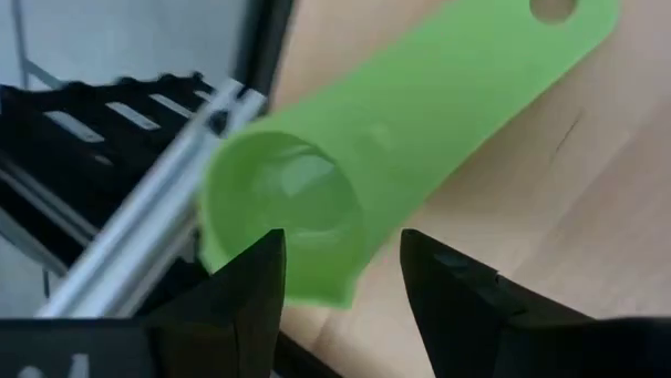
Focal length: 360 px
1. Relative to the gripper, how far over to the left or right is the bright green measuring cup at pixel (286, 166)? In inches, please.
Should be 0.8 inches to the left.
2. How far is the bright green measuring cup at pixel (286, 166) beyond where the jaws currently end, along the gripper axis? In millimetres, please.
Roughly 17 millimetres ahead of the tips.
